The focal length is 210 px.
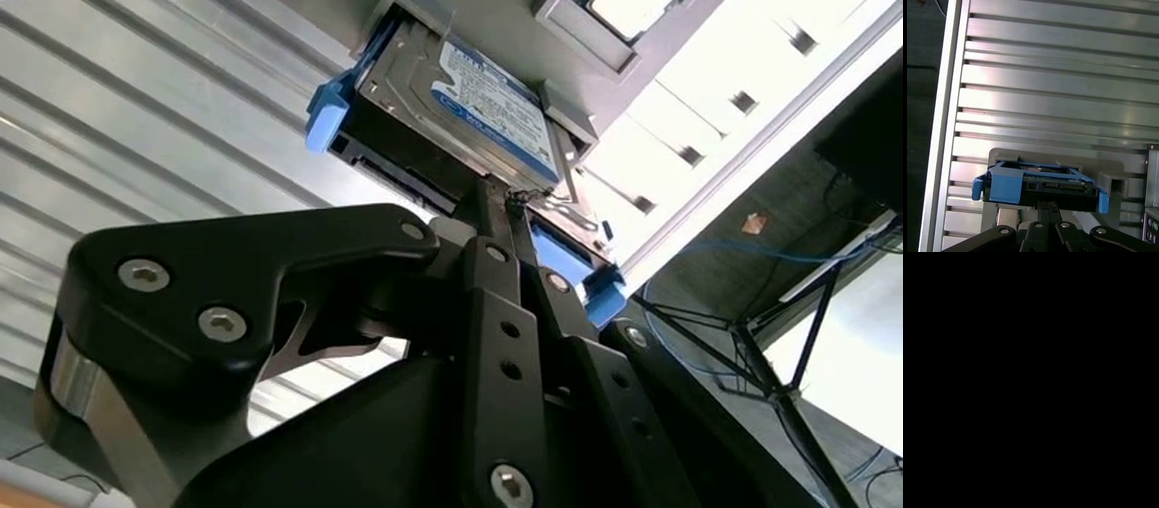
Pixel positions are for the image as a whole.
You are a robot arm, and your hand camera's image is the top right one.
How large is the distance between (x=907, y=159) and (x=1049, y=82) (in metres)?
1.113

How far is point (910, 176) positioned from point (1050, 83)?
112.2 cm

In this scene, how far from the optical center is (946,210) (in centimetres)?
33.0

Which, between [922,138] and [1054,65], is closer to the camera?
[1054,65]

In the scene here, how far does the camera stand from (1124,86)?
34.3 cm

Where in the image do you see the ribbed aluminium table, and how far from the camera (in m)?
(1077, 79), 0.343 m

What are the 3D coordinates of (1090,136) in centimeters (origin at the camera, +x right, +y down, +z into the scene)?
(9.4, 1.7, 33.8)

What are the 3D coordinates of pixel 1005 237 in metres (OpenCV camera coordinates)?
(-0.013, 0.054, 0.101)

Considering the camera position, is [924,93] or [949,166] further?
[924,93]

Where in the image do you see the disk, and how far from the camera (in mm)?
[1041,186], 180 mm

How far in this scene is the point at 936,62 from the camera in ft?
3.892

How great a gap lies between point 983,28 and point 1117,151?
0.301 meters

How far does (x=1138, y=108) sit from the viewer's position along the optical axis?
0.342 m

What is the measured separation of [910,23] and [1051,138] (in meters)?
1.293

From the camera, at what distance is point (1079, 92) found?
342 mm

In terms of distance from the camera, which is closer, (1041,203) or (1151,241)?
(1041,203)

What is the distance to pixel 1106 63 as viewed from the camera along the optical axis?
0.345m

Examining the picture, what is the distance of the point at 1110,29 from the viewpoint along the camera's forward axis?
1.142ft

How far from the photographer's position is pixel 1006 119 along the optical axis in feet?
1.110
